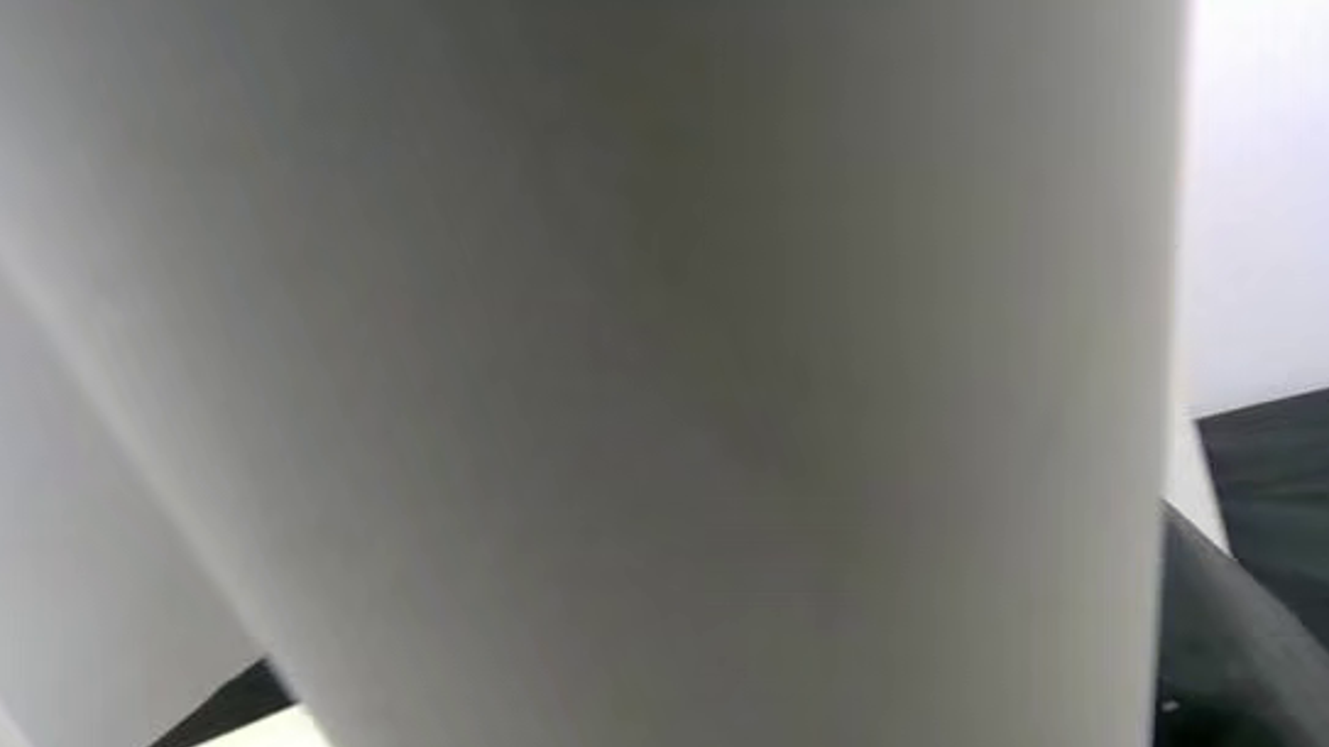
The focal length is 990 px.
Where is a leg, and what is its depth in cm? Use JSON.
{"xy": [659, 395], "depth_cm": 4.8}
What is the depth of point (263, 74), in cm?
4.3
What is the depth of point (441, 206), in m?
0.04
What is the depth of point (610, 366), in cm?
4.8
